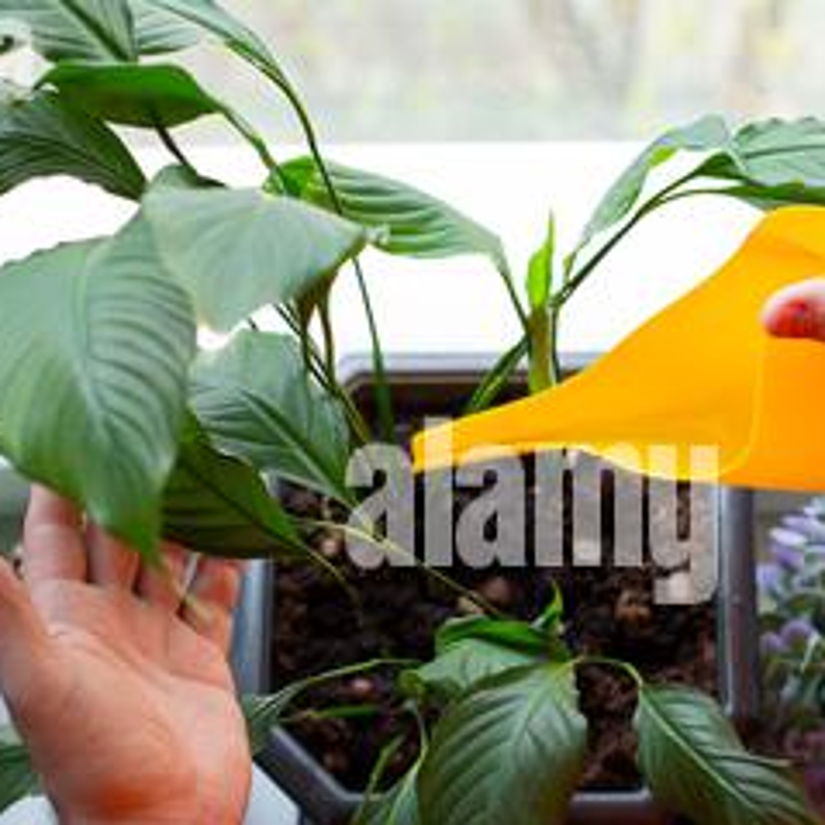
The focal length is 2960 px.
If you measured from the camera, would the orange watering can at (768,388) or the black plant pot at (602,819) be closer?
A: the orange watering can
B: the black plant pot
A
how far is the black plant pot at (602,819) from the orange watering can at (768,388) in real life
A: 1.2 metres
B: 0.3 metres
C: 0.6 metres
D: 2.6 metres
B
